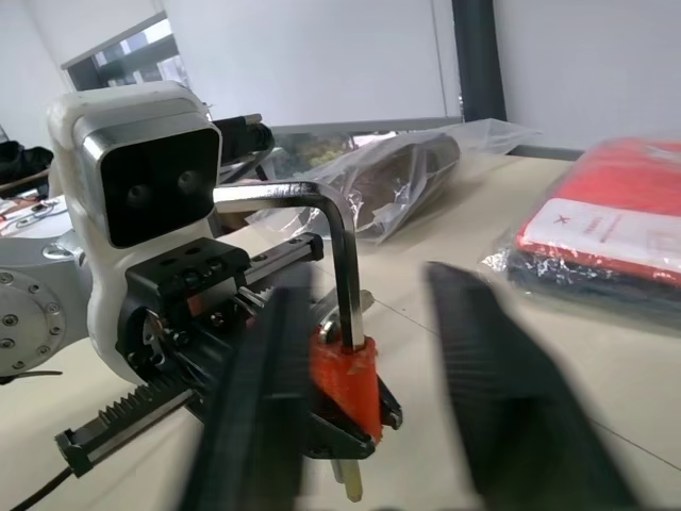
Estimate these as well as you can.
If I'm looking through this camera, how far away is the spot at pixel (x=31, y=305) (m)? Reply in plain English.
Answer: In camera coordinates, the spot at pixel (x=31, y=305) has a depth of 0.201 m.
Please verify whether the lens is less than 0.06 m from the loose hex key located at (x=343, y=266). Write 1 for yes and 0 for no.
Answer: 0
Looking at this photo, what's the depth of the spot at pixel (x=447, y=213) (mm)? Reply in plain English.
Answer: In this image, the depth of the spot at pixel (x=447, y=213) is roughly 501 mm.
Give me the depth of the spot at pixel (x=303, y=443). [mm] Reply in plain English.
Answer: In camera coordinates, the spot at pixel (x=303, y=443) has a depth of 69 mm.
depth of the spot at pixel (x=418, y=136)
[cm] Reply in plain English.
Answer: Along the camera's viewing axis, the spot at pixel (x=418, y=136) is 51.7 cm out.
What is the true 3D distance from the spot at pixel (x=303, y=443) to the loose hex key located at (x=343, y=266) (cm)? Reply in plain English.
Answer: The direct distance between the spot at pixel (x=303, y=443) and the loose hex key located at (x=343, y=266) works out to 4.6 cm.
